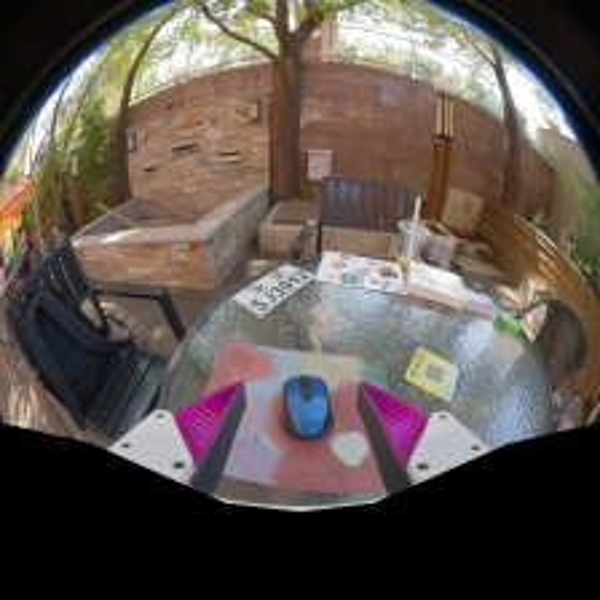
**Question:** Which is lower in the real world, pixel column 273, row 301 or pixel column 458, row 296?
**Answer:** Pixel column 273, row 301 is lower.

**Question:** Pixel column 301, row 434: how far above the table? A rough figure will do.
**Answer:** Its height is 21 millimeters.

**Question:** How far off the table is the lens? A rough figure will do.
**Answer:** The camera is at 284 millimeters.

